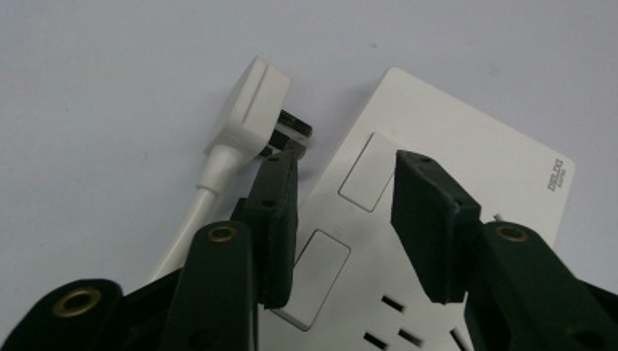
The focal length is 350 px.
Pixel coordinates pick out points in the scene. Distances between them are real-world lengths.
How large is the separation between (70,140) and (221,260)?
123 millimetres

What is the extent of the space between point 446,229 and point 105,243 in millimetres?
125

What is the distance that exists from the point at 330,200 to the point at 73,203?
0.336 ft

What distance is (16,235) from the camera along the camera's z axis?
13.4 cm

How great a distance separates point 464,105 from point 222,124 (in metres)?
0.096

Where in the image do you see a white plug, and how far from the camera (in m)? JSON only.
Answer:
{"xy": [250, 108], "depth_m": 0.122}

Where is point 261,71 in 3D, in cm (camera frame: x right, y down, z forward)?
(-1.7, -3.8, 12.9)

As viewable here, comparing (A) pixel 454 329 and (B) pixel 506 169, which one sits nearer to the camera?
(A) pixel 454 329

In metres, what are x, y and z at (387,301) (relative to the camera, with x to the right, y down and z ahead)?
(0.025, 0.040, 0.110)

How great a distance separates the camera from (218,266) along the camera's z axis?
0.063 metres

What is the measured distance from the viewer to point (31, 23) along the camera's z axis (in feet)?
0.557

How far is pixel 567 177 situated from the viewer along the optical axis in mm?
130

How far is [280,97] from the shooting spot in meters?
0.130

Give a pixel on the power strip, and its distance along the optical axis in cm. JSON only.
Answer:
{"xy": [449, 144], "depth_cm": 13.3}

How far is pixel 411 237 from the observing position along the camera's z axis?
88 mm

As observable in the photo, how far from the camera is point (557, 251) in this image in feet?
0.475

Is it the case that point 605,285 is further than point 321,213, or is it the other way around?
point 605,285

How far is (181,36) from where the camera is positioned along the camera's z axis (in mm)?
173

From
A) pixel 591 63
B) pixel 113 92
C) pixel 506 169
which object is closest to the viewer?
pixel 506 169
